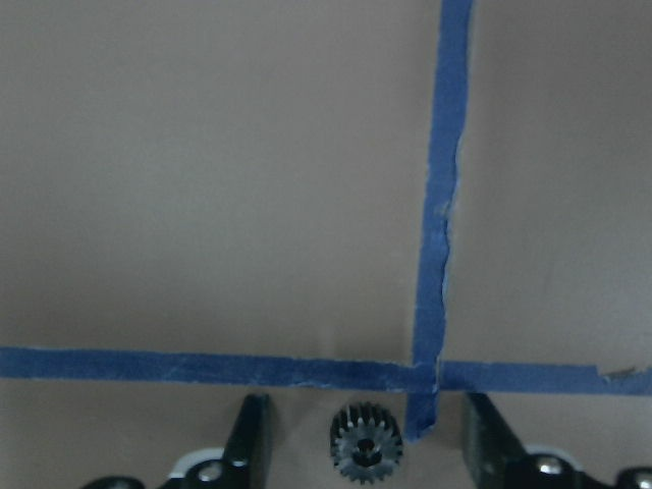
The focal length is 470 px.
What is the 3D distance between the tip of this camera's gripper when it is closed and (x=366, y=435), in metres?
0.02

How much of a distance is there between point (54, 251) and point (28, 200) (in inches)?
0.64

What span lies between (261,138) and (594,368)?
125 millimetres

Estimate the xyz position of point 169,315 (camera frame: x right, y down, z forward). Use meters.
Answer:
(-0.048, 0.021, 0.143)

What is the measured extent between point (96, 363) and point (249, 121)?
3.42 inches

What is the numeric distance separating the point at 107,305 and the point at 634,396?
0.17 metres

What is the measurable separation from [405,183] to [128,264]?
8.5 cm

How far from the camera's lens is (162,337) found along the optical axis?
14.4 centimetres

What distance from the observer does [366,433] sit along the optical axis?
0.14 meters

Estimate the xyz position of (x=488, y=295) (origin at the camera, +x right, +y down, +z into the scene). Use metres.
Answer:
(0.049, 0.015, 0.144)

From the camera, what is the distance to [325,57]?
0.433 ft

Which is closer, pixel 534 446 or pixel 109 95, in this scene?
pixel 109 95

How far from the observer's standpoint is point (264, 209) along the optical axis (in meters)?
0.14

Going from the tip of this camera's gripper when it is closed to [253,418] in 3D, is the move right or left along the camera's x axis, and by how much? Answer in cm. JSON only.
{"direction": "left", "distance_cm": 3.4}

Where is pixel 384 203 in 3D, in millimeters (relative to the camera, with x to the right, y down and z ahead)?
(16, -13, 139)

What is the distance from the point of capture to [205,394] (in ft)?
0.48

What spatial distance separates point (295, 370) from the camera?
14.7cm

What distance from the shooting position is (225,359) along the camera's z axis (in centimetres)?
14.5

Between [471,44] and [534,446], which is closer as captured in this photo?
[471,44]

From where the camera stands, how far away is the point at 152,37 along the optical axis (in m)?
0.13

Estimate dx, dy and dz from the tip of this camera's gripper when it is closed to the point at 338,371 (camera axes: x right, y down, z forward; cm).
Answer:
(-0.9, -1.9, -1.3)

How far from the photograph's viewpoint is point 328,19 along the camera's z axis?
13.0cm

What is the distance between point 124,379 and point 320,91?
0.10 metres
